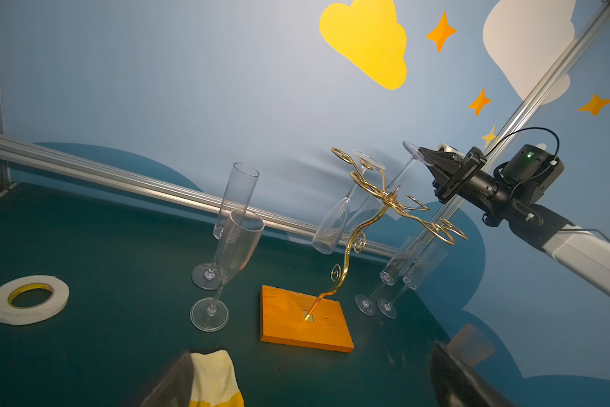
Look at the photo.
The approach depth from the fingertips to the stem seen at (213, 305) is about 0.245 m.
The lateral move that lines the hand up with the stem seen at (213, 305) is 0.171 m left.
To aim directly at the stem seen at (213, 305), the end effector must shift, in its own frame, down.
